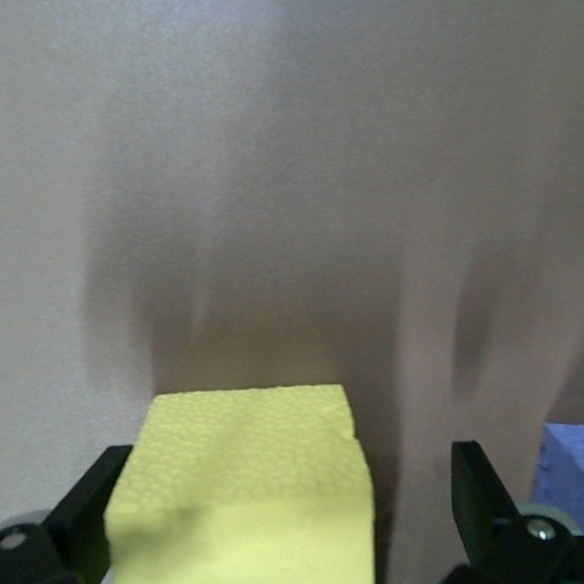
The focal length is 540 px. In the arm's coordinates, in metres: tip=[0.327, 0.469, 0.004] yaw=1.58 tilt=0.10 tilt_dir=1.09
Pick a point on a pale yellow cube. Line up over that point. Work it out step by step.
Pale yellow cube: at (246, 482)
Going straight down, the gripper lands at: (294, 449)
Error right in the picture: about -0.012 m
Error up in the picture: about 0.015 m, after correcting for the viewing angle (in raw pixels, the point is below the landing spot)
Picture right, in the arm's axes = (cos(yaw), sin(yaw)) = (cos(1.58), sin(1.58)) = (-0.009, 1.000)
Picture up, in the arm's axes = (-sin(yaw), cos(yaw)) = (-1.000, -0.009)
Move = error right * picture right + error up * picture up = -0.012 * (-0.009, 1.000) + 0.015 * (-1.000, -0.009) = (-0.015, -0.012) m
Target = tip + move = (0.327, 0.469) + (-0.015, -0.012) = (0.312, 0.457) m
Length of the move = sqrt((-0.015)^2 + (-0.012)^2) = 0.019 m
Lined up before the move (within 0.02 m)? 0.019 < 0.02, so yes
